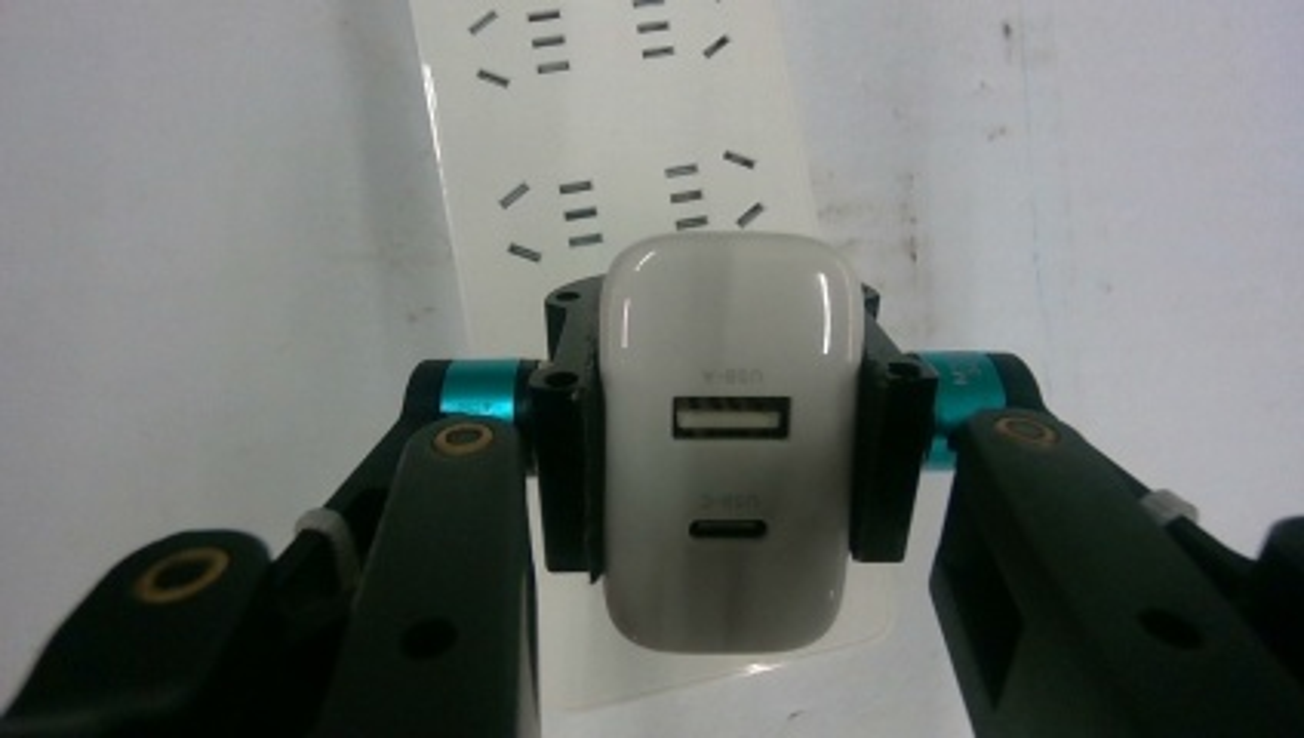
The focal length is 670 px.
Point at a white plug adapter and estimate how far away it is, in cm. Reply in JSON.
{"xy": [730, 305], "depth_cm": 9.0}
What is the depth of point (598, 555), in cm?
9.8
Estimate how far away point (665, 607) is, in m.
0.097
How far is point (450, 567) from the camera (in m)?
0.058
